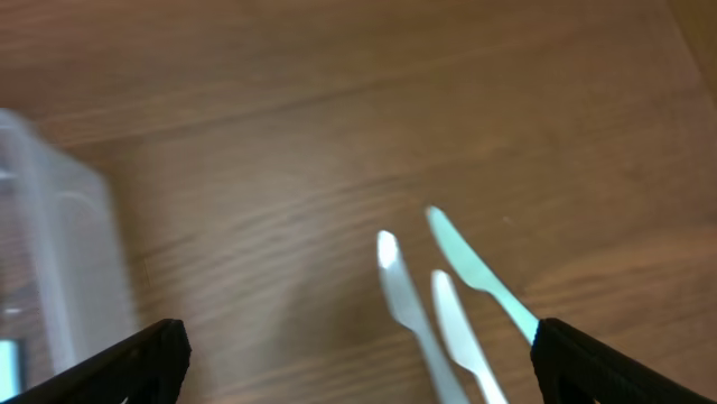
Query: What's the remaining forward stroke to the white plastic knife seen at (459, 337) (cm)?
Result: 14.7
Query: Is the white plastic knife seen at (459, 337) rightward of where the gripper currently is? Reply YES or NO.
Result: YES
